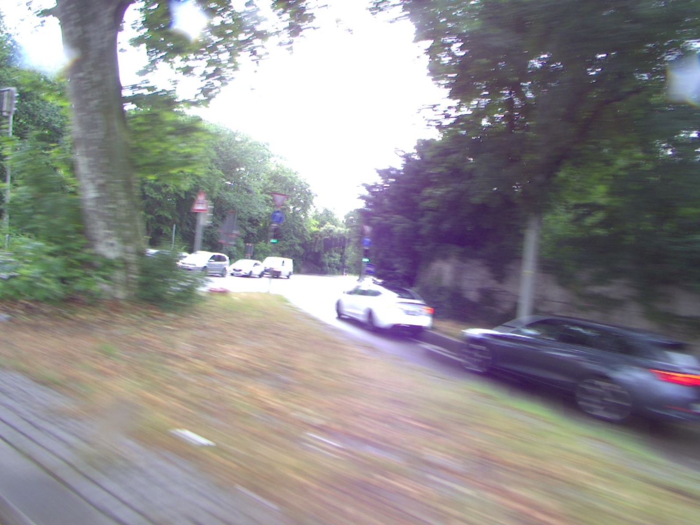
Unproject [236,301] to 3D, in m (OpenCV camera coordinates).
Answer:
(-3.58, 1.18, 13.76)

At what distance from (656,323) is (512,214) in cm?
626

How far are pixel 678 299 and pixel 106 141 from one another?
15415 mm

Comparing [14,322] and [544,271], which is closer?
[14,322]

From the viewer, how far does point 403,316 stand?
12640 millimetres

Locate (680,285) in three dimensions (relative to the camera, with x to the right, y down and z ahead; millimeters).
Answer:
(9761, 654, 12349)

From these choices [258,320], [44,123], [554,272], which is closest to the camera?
[258,320]

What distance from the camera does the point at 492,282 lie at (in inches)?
677

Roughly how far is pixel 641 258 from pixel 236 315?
1218 cm

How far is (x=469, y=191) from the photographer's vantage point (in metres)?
17.0

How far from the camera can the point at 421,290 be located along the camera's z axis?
18.6m

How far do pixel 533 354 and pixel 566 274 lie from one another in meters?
7.60

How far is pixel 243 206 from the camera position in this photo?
210ft

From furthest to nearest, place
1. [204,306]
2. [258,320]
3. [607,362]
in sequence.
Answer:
1. [204,306]
2. [258,320]
3. [607,362]

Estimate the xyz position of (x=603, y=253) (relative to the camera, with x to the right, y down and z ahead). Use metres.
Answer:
(9.28, -0.33, 15.48)

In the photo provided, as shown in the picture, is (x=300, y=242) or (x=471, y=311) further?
(x=300, y=242)

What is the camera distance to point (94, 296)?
27.3 feet

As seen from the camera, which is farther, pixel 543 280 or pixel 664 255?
pixel 543 280

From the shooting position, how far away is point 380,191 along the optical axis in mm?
21868

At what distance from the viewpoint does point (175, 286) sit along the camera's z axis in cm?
996

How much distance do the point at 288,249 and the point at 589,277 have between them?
2293 inches

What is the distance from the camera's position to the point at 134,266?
9.34 metres

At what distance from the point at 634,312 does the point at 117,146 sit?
48.8ft
